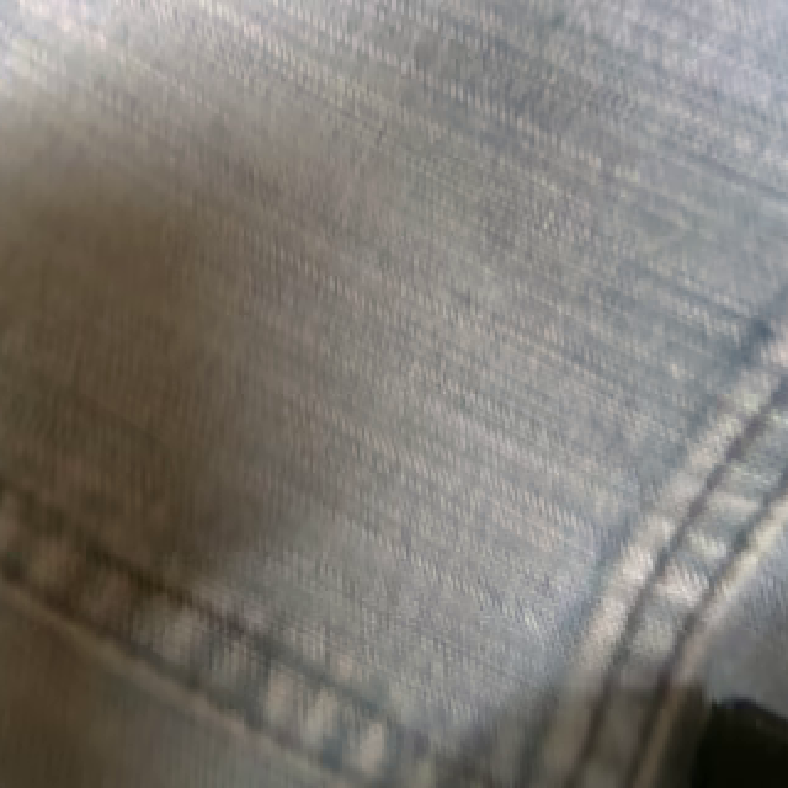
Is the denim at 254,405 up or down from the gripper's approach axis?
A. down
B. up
B
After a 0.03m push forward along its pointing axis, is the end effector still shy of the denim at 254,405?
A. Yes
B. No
B
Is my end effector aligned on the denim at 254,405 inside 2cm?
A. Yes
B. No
B
